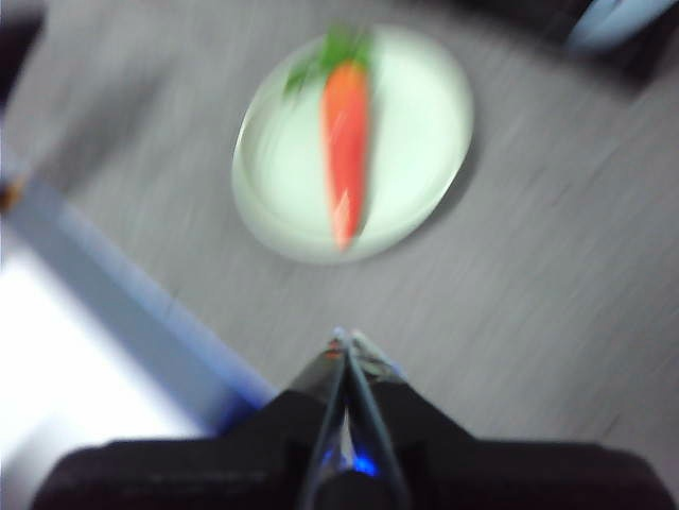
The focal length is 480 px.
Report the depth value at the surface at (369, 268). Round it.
roughly 0.38 meters
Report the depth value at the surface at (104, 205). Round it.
roughly 0.46 meters
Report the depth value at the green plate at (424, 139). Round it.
roughly 0.41 meters
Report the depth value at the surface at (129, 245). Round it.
roughly 0.43 meters
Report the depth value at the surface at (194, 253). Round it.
roughly 0.42 meters
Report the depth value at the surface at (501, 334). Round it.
roughly 0.34 meters
